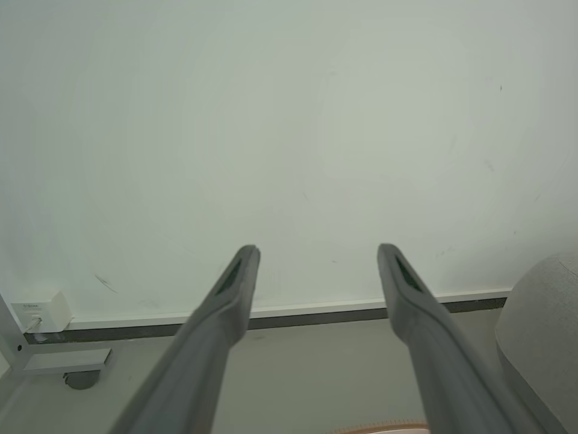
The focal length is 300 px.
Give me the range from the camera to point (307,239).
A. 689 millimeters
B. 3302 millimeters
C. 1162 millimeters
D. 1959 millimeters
A
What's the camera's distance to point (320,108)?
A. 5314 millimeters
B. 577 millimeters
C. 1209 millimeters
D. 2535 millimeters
B
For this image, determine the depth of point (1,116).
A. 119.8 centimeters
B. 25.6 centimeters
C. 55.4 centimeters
C
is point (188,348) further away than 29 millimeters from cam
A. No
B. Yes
B
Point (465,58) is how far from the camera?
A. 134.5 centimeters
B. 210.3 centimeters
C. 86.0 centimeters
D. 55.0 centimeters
D
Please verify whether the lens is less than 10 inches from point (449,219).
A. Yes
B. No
B
